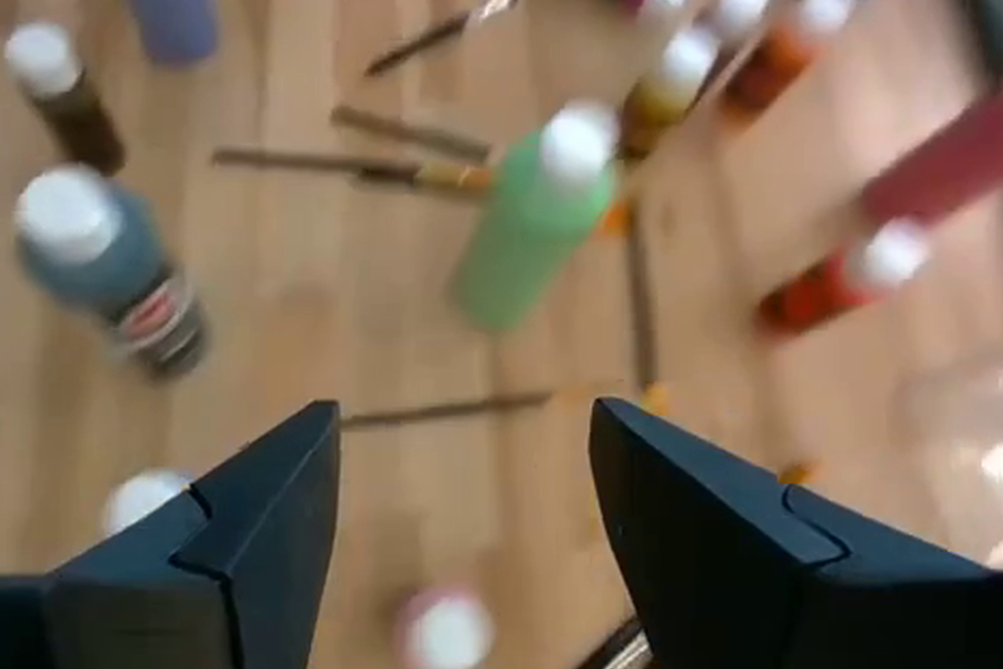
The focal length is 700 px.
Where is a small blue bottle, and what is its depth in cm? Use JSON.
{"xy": [90, 250], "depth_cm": 24.9}
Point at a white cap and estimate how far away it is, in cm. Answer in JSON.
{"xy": [67, 216], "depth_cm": 23.6}
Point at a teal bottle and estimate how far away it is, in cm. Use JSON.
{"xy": [554, 180], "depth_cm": 27.5}
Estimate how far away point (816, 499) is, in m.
0.07
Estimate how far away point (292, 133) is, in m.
0.44
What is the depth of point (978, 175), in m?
0.40
